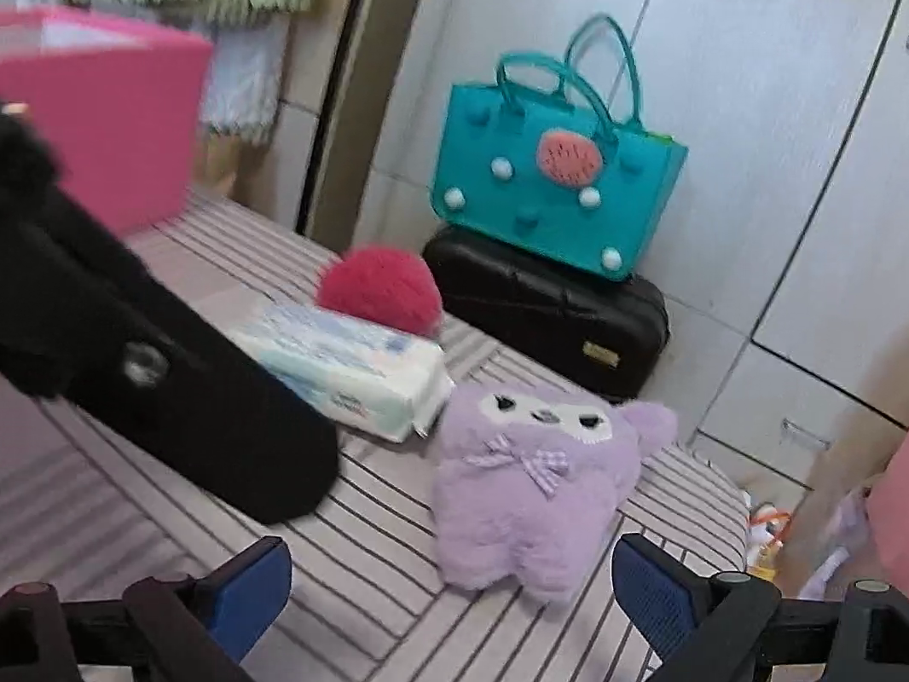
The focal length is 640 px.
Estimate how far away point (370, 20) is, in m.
1.057
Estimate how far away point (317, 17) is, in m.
1.063
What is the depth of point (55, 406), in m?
0.200
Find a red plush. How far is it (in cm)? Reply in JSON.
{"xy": [390, 287], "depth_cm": 28.5}
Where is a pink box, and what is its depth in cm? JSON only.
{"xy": [110, 91], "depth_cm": 25.0}
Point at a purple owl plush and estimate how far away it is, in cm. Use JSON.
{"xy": [536, 472], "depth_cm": 19.7}
